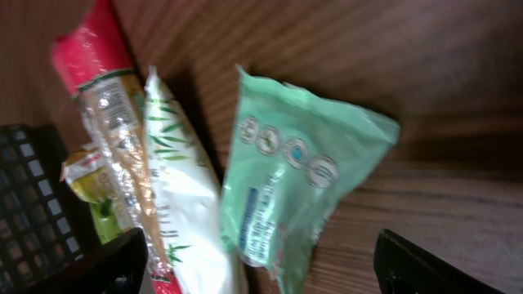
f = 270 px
**So if I just push forward from here, do I pass within 3.8 cm of the teal packet @ (294,188)?**
Yes

**Question for the scene: gripper goes 2 cm ahead in its facing direction — is the teal packet @ (294,188) still beyond it?**
Yes

